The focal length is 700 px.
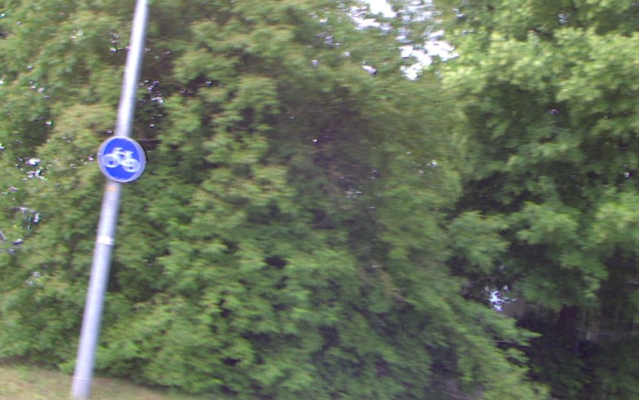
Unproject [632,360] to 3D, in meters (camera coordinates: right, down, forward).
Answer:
(6.08, 3.00, 13.25)

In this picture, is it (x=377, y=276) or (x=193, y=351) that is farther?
(x=377, y=276)

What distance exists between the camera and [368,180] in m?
9.04

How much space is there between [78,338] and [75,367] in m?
0.63

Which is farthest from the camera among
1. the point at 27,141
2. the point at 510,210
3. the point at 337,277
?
the point at 510,210

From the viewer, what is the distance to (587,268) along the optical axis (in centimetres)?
1112

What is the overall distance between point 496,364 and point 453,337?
2.40 feet

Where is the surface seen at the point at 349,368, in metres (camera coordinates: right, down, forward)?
(0.38, 2.07, 8.74)

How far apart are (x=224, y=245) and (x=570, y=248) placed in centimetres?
655

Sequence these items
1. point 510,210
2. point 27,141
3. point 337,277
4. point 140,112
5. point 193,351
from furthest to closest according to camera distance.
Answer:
1. point 510,210
2. point 27,141
3. point 140,112
4. point 337,277
5. point 193,351

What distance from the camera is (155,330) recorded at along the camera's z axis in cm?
743

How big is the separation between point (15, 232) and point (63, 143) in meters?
1.09

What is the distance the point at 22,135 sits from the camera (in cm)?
869

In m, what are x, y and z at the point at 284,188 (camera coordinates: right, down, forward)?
(-0.34, -0.10, 6.80)

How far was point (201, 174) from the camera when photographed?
8377 millimetres

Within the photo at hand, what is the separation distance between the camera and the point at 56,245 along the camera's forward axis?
312 inches

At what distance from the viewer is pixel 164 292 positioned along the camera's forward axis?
26.1 feet

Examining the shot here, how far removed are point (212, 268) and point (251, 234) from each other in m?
0.54

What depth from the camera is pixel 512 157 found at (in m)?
12.6

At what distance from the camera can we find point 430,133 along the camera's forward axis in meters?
8.44

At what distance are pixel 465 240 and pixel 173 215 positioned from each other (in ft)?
12.5

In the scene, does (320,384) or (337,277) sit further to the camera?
(320,384)
